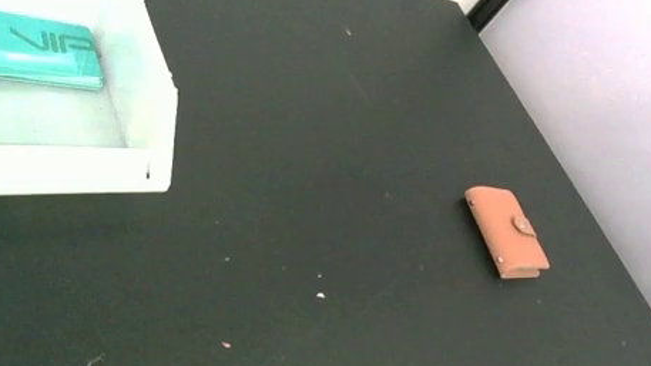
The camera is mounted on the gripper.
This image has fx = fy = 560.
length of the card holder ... 11.3 cm.
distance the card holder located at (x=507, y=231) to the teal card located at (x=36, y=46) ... 46.0 cm.
